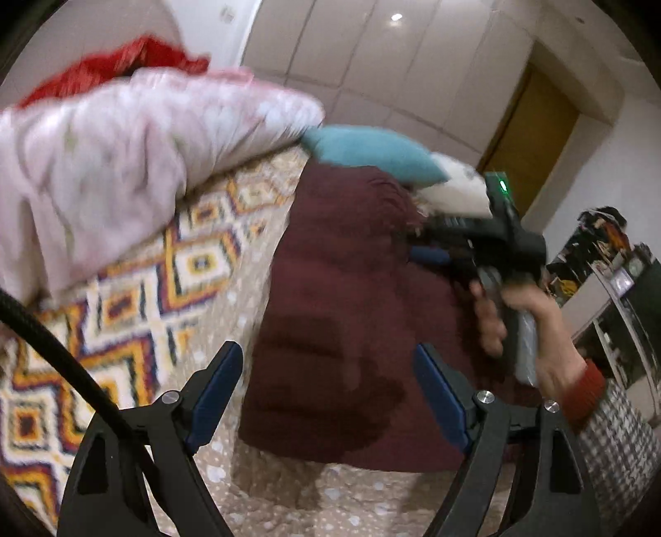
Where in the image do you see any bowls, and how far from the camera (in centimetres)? not found
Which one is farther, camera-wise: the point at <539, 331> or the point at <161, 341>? the point at <161, 341>
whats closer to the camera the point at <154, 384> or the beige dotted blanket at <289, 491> the beige dotted blanket at <289, 491>
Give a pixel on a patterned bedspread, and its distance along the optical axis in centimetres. <124, 297>, 25.8cm
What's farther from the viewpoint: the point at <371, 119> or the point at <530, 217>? the point at <530, 217>
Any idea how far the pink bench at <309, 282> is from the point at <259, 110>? pink bench not found
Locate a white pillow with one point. <458, 186>
